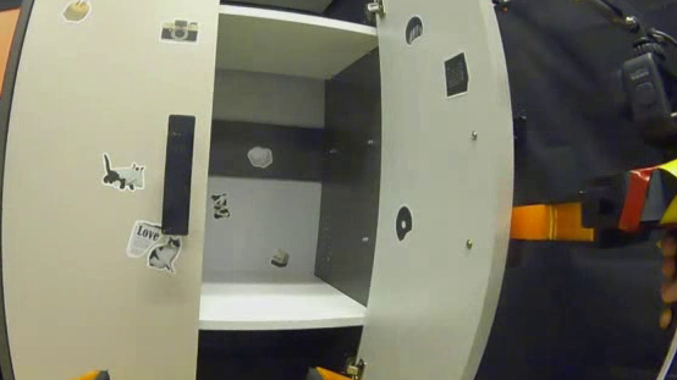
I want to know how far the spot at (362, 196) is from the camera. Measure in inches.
25.1 in.
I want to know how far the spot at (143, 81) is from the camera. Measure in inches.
16.4 in.
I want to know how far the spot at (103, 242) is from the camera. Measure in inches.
15.8 in.
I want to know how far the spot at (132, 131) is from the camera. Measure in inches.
16.2 in.
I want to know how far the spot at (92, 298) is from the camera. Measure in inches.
15.6 in.
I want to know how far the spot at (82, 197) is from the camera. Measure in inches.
15.3 in.
